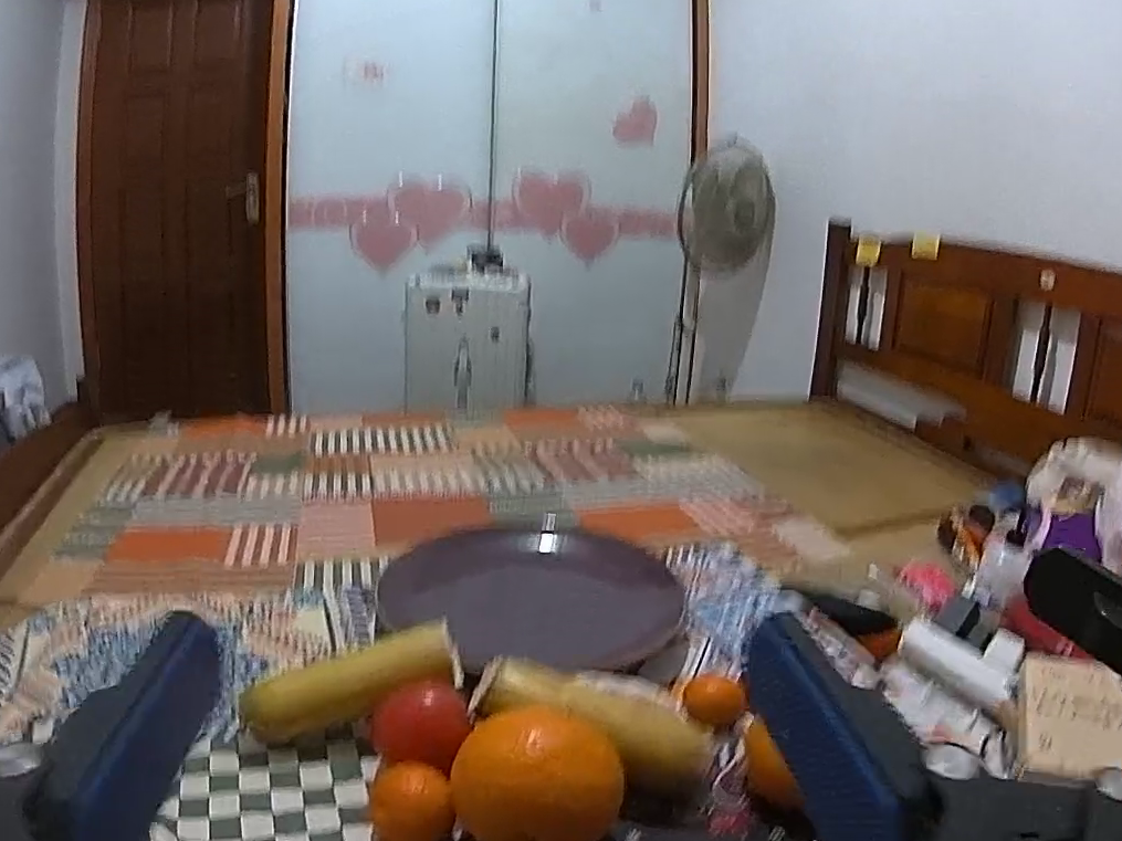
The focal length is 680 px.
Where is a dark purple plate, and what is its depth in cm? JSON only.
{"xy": [554, 597], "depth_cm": 43.9}
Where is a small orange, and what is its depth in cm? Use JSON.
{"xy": [769, 777], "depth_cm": 25.1}
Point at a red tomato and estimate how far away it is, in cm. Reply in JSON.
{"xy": [419, 722], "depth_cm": 27.4}
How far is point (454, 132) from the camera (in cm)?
214.7
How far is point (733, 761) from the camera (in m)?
0.293
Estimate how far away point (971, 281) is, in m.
1.226
